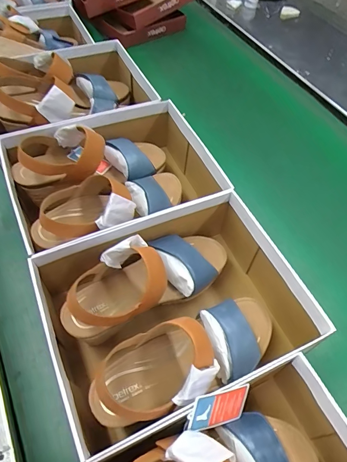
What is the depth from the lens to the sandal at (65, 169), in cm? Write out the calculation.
Edges: (16, 183), (156, 146)
Physical size across the view ~ 24.4 cm
Size in the image = sqrt((156 - 16)**2 + (183 - 146)**2) = 145 px
Focal length ~ 350 px
Distance = focal length * physical size / size in the image = 350 * 24.4 / 145 = 58.9 cm
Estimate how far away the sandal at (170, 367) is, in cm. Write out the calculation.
Edges: (89, 405), (271, 319)
Physical size across the view ~ 22.9 cm
Size in the image = sqrt((271 - 89)**2 + (405 - 319)**2) = 201 px
Distance = focal length * physical size / size in the image = 350 * 22.9 / 201 = 39.9 cm
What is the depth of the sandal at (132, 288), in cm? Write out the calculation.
Edges: (60, 321), (219, 242)
Physical size across the view ~ 23.4 cm
Size in the image = sqrt((219 - 60)**2 + (321 - 242)**2) = 178 px
Distance = focal length * physical size / size in the image = 350 * 23.4 / 178 = 46.0 cm
